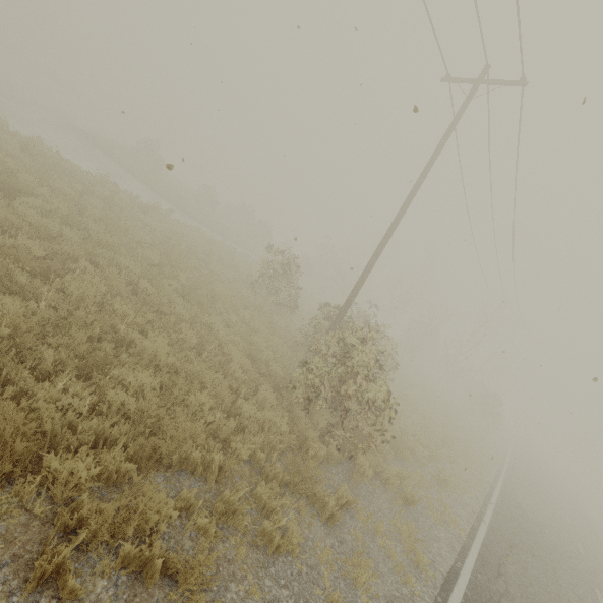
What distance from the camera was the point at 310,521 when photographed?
17.1ft

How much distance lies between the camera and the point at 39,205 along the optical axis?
27.9 feet

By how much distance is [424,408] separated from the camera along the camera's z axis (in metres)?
17.9

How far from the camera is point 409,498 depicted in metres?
8.03

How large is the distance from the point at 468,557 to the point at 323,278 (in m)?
34.8

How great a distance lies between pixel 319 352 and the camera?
8.55 meters

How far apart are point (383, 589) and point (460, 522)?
5362mm

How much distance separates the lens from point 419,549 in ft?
22.0

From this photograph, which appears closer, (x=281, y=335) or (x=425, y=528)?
(x=425, y=528)

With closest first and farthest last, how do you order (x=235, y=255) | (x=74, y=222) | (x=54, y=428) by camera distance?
(x=54, y=428) < (x=74, y=222) < (x=235, y=255)

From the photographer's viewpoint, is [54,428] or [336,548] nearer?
[54,428]

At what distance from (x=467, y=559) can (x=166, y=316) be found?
8.99 m

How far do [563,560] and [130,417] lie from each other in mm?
15496

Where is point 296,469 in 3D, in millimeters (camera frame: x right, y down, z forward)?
(-92, 2902, 5537)

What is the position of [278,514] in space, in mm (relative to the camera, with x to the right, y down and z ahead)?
(-353, 3184, 4779)

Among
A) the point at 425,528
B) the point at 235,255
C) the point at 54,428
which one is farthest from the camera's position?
the point at 235,255

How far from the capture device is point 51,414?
3739mm

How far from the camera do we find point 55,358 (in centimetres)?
464

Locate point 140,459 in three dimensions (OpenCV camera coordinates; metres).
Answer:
(-2.10, 2.07, 4.17)

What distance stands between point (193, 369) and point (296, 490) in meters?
2.88

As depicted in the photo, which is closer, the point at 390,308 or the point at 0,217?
the point at 0,217
